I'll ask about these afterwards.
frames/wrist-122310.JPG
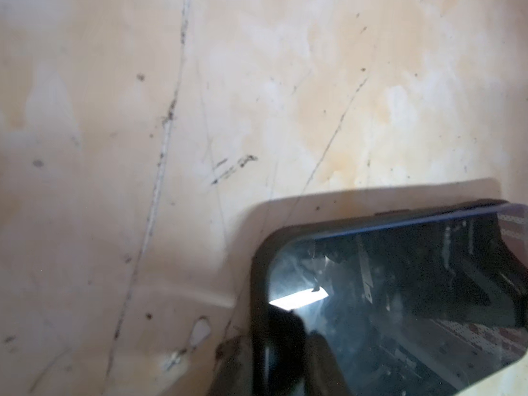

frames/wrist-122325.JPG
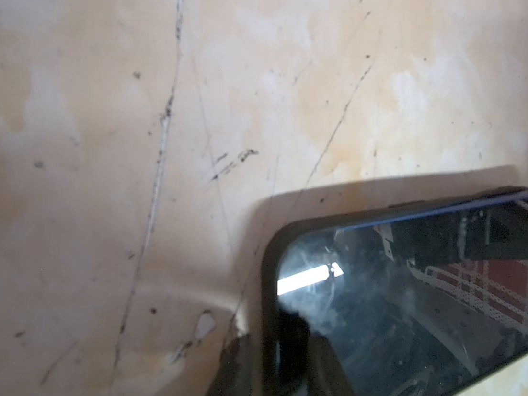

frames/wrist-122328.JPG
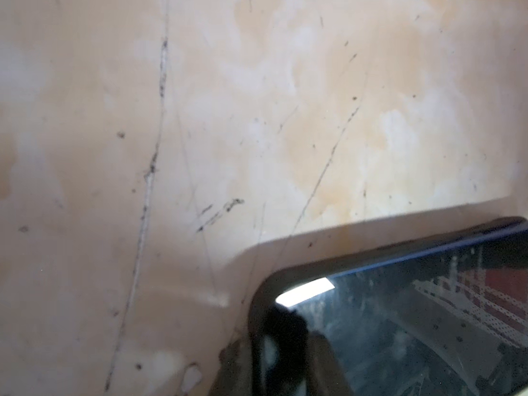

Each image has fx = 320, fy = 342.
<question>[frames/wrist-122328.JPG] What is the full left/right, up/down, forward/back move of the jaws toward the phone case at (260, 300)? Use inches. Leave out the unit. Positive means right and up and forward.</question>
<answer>(-0.2, +0.5, +0.3)</answer>
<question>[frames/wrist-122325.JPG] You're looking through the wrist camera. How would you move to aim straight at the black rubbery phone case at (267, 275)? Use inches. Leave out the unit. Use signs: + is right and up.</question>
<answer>(-0.1, +0.8)</answer>
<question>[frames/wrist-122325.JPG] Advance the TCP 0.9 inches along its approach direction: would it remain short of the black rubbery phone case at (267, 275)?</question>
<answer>Nope</answer>
